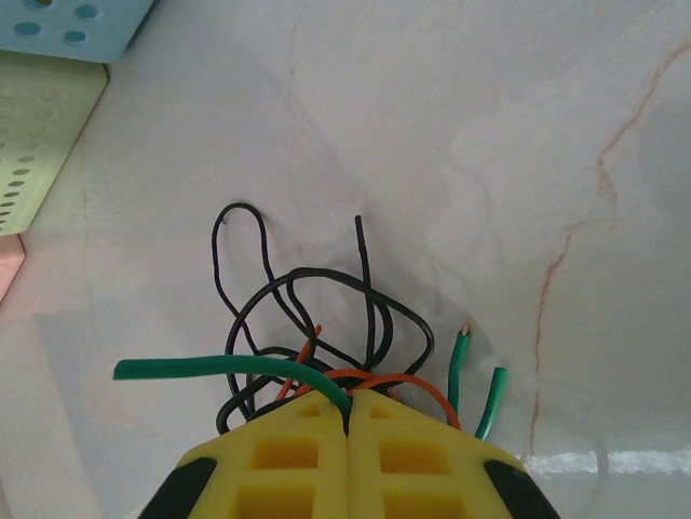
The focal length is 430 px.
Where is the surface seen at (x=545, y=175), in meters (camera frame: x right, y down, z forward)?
(0.045, -0.019, 0.094)

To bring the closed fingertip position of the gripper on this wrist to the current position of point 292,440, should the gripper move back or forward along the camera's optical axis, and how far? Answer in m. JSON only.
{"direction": "back", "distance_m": 0.022}

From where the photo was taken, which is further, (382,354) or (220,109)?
(220,109)

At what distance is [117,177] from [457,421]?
201 mm

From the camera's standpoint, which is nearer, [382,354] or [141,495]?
[382,354]

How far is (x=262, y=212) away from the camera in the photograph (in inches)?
6.05

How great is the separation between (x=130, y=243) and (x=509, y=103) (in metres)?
0.199

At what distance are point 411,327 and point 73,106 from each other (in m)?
0.198

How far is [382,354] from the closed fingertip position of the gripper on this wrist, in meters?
0.034

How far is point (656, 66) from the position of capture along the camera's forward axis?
0.078 meters

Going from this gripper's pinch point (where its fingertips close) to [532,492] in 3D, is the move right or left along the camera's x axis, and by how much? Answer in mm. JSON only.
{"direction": "right", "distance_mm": 24}

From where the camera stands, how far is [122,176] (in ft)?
0.705

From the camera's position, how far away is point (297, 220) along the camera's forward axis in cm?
14.3

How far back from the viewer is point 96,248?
0.251 metres

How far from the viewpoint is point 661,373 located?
0.087 metres

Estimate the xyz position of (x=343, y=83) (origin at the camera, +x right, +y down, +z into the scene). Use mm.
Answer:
(0, -51, 122)

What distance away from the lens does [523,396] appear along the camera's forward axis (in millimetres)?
106

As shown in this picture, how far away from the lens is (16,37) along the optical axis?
152 mm

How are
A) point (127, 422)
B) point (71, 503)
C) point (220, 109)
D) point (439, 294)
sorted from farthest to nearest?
point (71, 503) > point (127, 422) > point (220, 109) > point (439, 294)

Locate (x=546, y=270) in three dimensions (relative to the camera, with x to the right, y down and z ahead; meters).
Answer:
(0.047, 0.003, 0.097)

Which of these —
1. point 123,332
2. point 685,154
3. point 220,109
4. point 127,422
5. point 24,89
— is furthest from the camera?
point 127,422

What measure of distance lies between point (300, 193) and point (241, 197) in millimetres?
31

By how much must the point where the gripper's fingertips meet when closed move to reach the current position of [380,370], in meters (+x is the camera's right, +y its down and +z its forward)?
(0.010, 0.001, 0.039)

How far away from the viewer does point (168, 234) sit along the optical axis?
197mm

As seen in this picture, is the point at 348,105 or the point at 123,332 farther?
the point at 123,332

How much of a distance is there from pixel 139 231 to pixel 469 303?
0.173 metres
